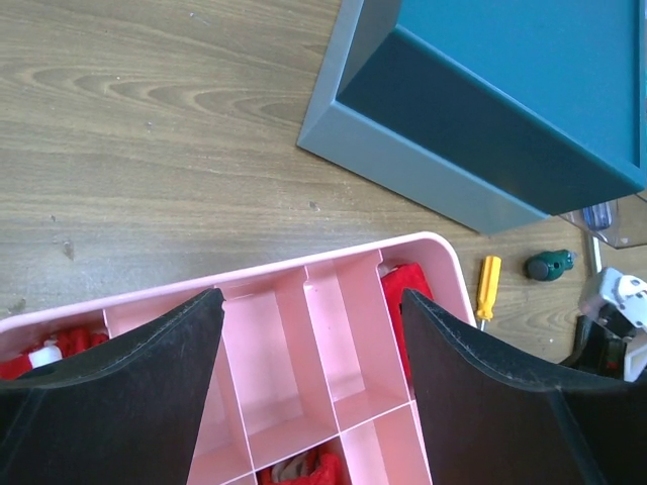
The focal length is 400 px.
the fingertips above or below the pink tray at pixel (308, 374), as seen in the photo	above
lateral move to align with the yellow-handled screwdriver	right by 18 cm
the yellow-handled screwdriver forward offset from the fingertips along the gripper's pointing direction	16 cm
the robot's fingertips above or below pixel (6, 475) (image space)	above
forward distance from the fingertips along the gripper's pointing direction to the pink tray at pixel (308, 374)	3 cm
